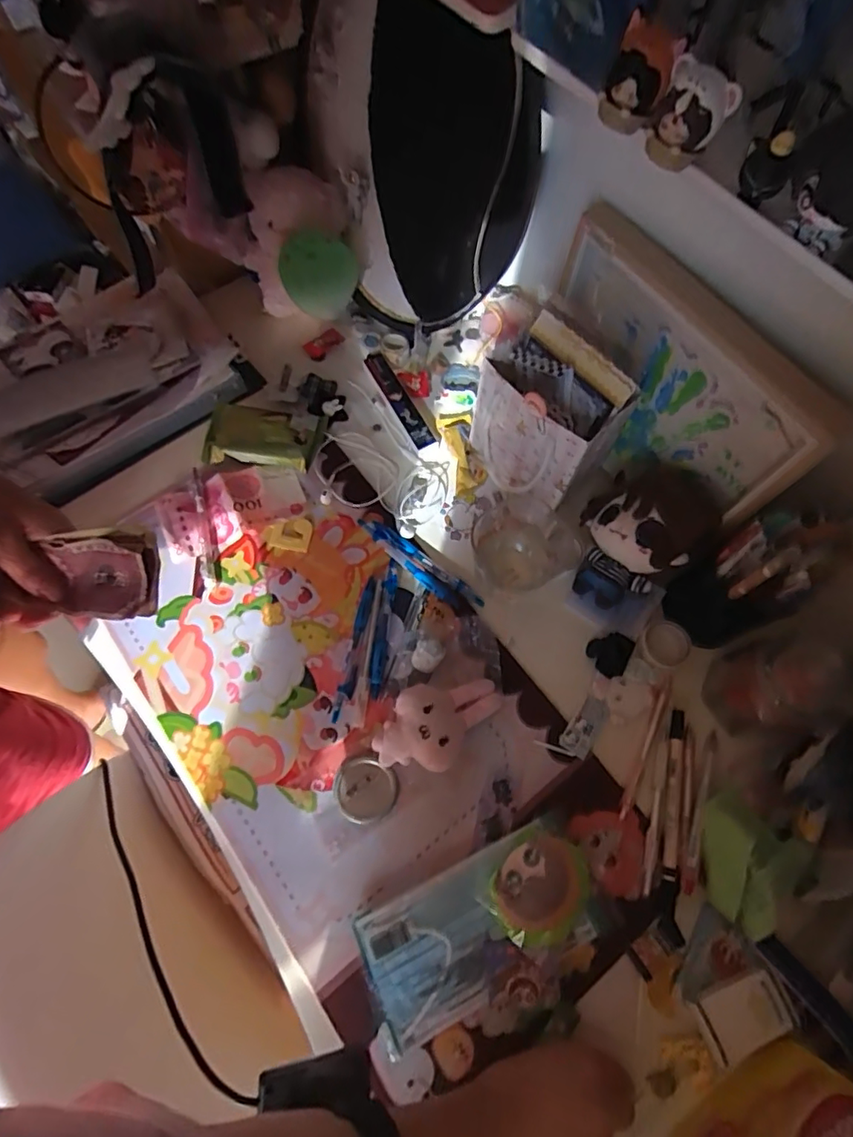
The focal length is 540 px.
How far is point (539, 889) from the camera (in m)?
0.429
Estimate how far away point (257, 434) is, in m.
0.573
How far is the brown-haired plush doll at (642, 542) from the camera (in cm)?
52.7
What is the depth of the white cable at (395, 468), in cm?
59.1
